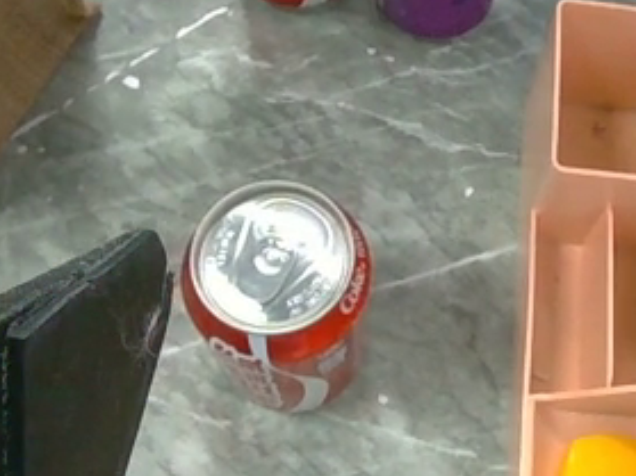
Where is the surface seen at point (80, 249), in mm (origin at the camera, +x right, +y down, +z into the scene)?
(-106, 4, 434)

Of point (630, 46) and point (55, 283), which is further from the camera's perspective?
point (630, 46)

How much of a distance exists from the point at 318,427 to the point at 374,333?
0.05m

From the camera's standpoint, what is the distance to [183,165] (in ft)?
1.47

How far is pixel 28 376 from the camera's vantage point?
0.352ft

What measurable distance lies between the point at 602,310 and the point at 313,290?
0.13 m

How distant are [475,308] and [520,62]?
0.14m

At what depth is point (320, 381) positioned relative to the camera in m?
0.35

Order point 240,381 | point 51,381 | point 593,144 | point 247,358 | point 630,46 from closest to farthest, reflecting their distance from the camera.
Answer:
1. point 51,381
2. point 247,358
3. point 240,381
4. point 630,46
5. point 593,144

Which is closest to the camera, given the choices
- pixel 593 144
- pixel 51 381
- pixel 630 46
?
pixel 51 381

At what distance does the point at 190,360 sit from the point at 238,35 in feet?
0.56

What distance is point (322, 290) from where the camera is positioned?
30.4cm

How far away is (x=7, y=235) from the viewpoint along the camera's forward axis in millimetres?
438

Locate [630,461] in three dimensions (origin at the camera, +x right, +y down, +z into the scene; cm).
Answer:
(12.1, 8.7, 34.4)

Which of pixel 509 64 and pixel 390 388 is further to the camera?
pixel 509 64

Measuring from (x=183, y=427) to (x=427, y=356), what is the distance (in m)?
0.11

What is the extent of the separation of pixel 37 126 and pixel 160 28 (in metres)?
0.08

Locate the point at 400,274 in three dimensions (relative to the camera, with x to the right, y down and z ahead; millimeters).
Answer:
(39, 17, 423)

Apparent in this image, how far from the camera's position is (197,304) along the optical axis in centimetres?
30.5

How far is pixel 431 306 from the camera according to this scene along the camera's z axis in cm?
41.7

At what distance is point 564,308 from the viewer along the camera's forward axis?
404 millimetres

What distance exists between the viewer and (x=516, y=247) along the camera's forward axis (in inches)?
16.74
